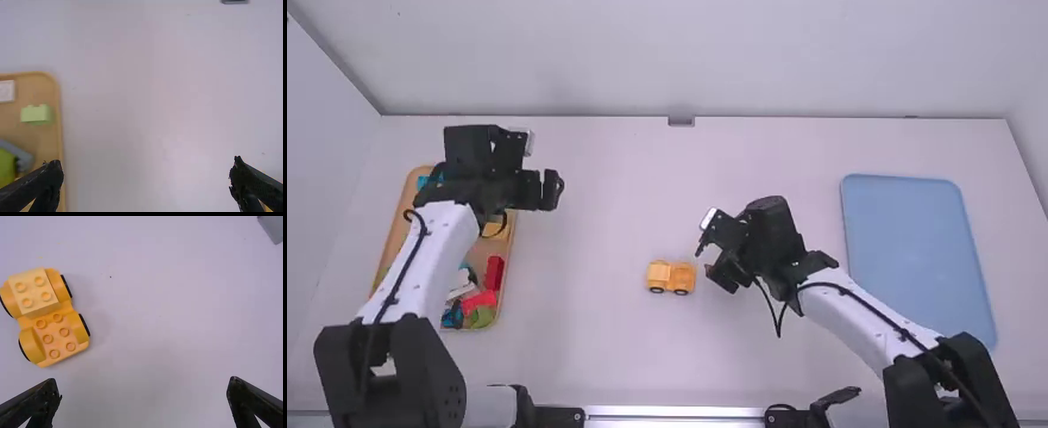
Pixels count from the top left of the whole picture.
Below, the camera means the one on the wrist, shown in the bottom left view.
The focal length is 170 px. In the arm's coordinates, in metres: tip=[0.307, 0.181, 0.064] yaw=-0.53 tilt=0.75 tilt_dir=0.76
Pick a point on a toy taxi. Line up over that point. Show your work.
Toy taxi: at (44, 315)
Where the gripper would land: (120, 379)
Gap right in the picture ~ -0.079 m
Gap up in the picture ~ 0.062 m
Picture right, in the arm's axes = (cos(yaw), sin(yaw)) = (cos(-0.53), sin(-0.53)) = (0.863, -0.506)
Picture up, in the arm's axes = (-sin(yaw), cos(yaw)) = (0.506, 0.863)
Move = gap right * picture right + gap up * picture up = -0.079 * (0.863, -0.506) + 0.062 * (0.506, 0.863) = (-0.037, 0.093) m
Goal = tip + move = (0.307, 0.181) + (-0.037, 0.093) = (0.270, 0.274) m
Distance to move = sqrt((-0.037)**2 + 0.093**2) = 0.100 m
Lined up to begin with (within 0.02 m)? 0.100 >= 0.02, so no
